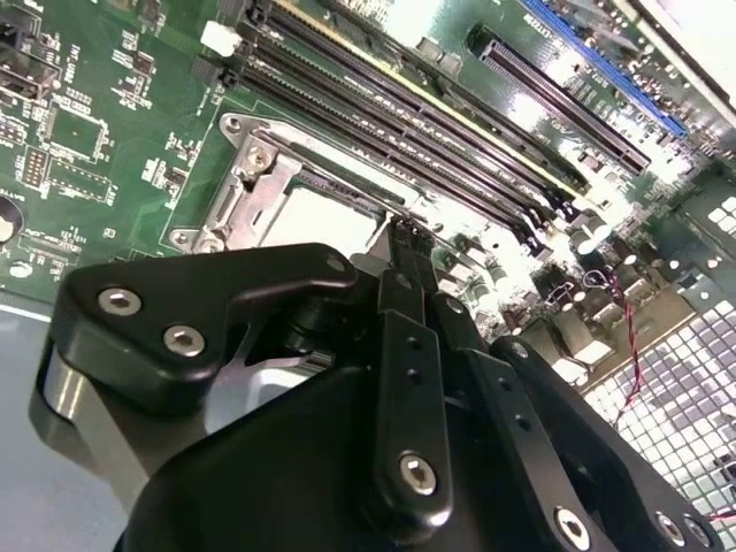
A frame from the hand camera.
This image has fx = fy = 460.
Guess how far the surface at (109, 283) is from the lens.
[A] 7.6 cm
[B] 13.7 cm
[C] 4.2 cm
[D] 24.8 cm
A
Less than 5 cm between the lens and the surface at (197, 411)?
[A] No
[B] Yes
A
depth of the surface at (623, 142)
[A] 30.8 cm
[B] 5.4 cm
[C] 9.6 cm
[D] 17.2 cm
D
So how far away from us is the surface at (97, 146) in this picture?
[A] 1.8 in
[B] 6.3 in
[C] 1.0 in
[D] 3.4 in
B
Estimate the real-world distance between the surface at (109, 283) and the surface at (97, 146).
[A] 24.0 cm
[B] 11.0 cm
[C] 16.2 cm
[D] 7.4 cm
B
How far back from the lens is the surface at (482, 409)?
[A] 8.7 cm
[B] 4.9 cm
A
